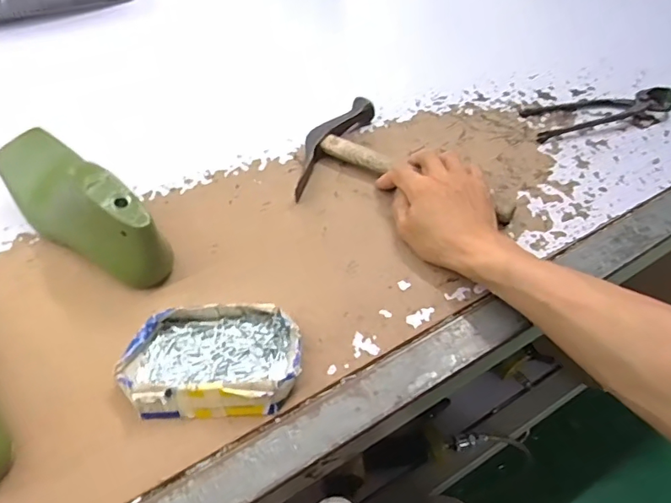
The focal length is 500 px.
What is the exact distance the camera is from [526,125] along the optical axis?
22.54 inches

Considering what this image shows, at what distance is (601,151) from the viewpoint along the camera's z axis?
1.746 feet

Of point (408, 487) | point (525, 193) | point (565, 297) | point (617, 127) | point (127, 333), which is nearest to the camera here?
point (565, 297)

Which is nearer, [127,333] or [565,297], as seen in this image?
[565,297]

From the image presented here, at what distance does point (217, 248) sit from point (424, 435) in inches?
15.74

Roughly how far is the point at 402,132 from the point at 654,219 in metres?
0.273

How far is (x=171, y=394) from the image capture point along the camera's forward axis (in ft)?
1.169

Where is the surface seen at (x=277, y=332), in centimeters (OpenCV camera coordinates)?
(-4.6, 6.4, 39.8)

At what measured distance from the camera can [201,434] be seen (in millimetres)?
362

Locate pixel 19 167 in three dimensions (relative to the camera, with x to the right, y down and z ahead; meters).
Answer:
(-0.305, -0.081, 0.499)

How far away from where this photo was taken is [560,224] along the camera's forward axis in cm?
46.5

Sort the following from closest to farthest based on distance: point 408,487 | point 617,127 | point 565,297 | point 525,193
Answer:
point 565,297 → point 525,193 → point 617,127 → point 408,487

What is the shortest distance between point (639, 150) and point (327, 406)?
0.435 metres

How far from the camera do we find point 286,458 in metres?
0.344

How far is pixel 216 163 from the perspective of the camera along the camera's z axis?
56.0cm

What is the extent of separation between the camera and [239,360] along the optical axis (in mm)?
390

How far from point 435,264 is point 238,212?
0.673ft

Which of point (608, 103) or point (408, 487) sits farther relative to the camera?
point (408, 487)

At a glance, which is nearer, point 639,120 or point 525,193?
point 525,193

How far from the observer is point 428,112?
0.601 meters

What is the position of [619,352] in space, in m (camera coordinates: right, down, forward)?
(0.175, 0.062, 0.303)

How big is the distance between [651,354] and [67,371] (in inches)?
16.19

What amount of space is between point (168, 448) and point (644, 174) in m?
0.508
